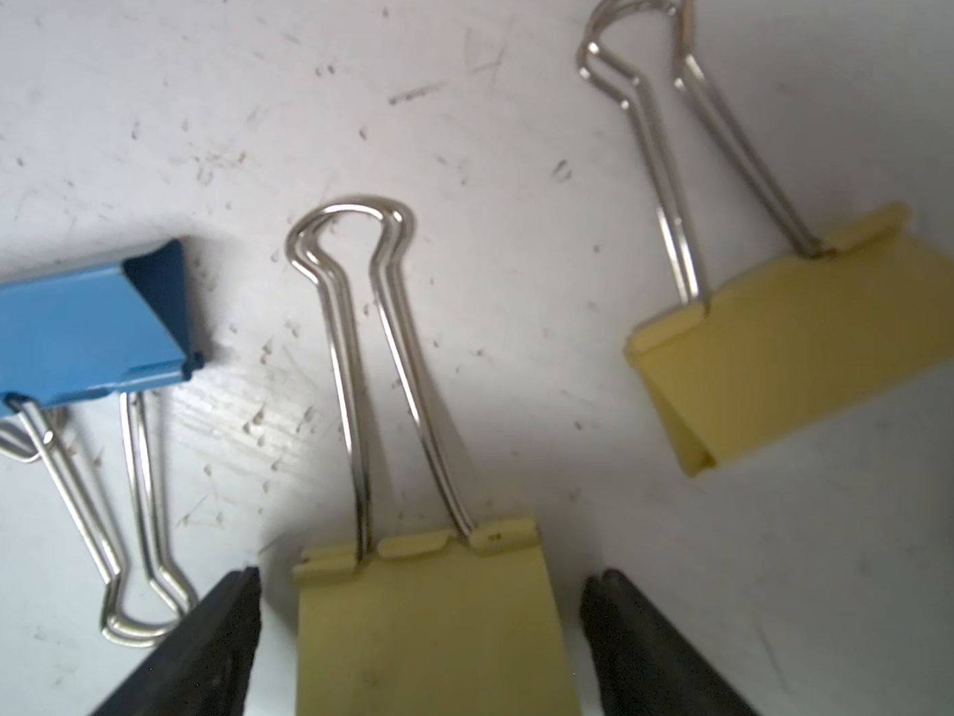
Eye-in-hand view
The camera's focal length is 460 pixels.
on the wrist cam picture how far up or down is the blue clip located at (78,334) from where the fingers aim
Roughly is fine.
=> Should be 0.05 metres up.
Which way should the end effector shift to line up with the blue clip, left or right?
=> Left!
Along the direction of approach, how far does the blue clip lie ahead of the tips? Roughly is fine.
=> Estimated 0.01 metres.
